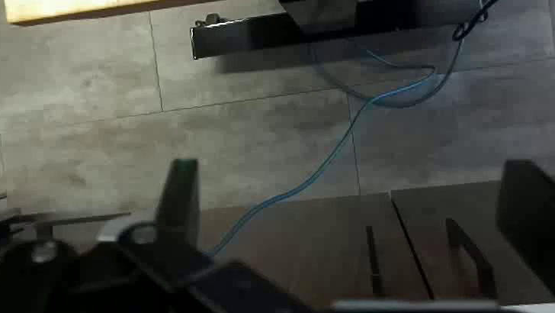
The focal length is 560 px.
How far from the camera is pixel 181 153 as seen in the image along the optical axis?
1442mm

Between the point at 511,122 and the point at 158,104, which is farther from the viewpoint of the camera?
the point at 158,104

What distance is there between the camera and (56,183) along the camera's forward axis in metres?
1.506

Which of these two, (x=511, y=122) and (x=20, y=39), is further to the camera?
(x=20, y=39)

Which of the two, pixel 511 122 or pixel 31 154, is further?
pixel 31 154

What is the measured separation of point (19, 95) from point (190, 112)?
497mm

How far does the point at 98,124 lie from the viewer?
1.470 meters

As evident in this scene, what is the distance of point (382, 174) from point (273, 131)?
284mm

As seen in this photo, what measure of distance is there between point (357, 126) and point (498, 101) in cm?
32.3

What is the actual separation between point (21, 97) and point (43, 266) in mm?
1554

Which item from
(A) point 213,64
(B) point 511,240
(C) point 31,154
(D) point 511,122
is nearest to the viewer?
(B) point 511,240

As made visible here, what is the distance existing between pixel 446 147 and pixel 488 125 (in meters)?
0.106

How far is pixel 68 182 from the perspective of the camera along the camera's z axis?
1500 mm

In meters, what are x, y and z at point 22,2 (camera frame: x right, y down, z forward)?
(-0.250, -0.150, 0.525)

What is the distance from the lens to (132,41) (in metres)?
1.432

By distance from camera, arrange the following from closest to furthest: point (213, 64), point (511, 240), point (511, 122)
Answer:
1. point (511, 240)
2. point (511, 122)
3. point (213, 64)

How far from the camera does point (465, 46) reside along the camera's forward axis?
1314mm

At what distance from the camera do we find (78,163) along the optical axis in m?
1.491

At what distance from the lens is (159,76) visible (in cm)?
143.1

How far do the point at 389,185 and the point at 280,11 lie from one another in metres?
0.496

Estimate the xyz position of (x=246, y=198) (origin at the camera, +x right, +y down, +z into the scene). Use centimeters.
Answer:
(-8.0, 10.4, 142.7)

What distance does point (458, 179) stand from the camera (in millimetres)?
1346

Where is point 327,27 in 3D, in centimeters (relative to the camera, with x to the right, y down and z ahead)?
(10.5, -27.2, 117.4)
